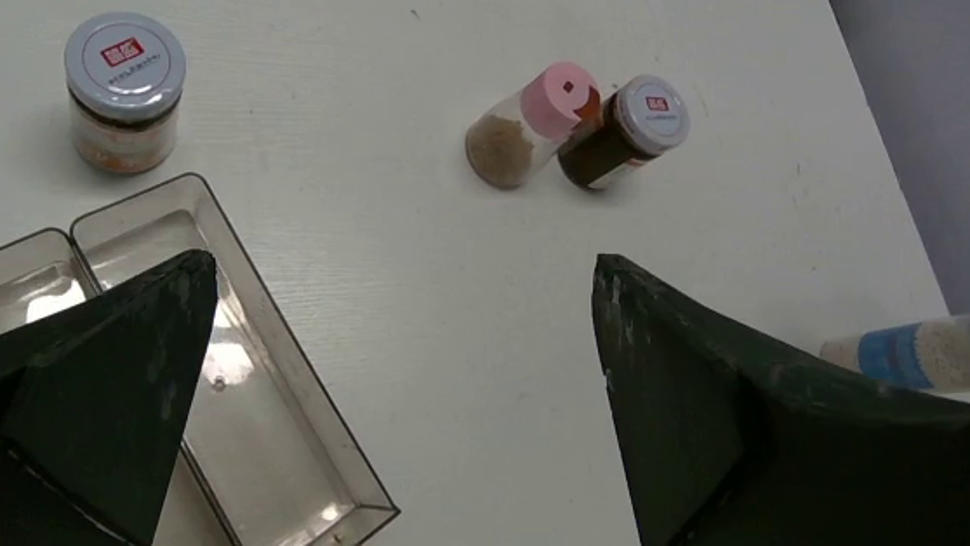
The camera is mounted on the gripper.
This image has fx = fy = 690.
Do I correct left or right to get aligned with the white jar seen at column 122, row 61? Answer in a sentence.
With the gripper as reference, the white jar seen at column 122, row 61 sits to the left.
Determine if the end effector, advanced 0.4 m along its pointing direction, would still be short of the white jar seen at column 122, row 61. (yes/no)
no
